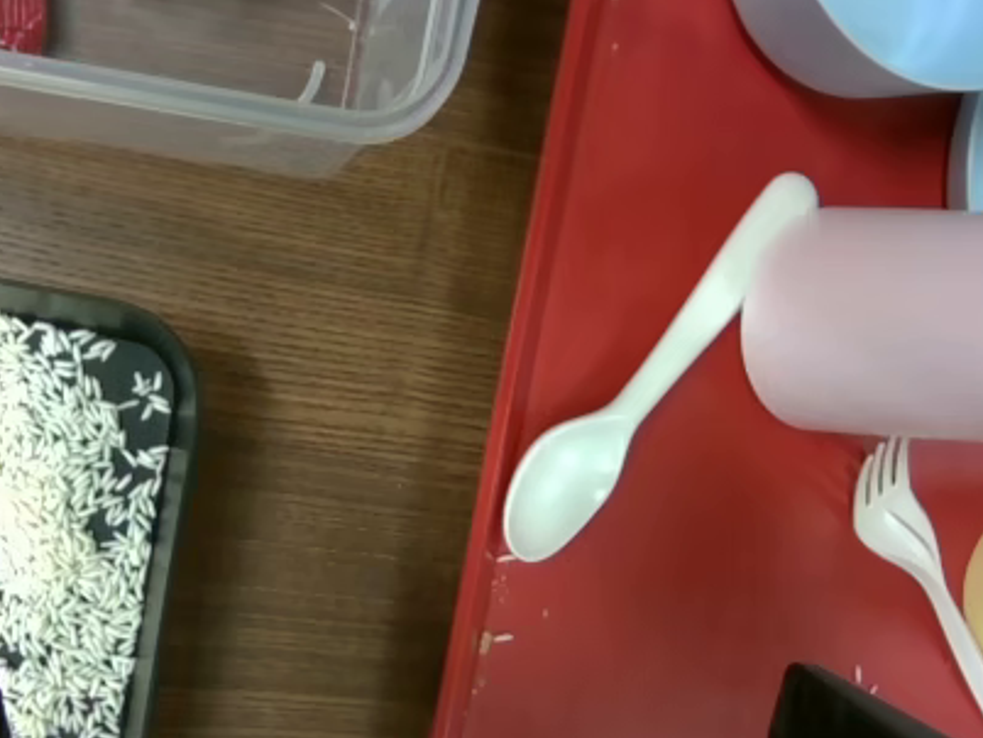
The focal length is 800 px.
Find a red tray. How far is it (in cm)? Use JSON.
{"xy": [717, 582], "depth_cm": 28.3}
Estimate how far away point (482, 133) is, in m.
0.256
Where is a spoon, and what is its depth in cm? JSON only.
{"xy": [570, 467], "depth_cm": 26.2}
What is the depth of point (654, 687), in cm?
28.2
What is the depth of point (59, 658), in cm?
24.2
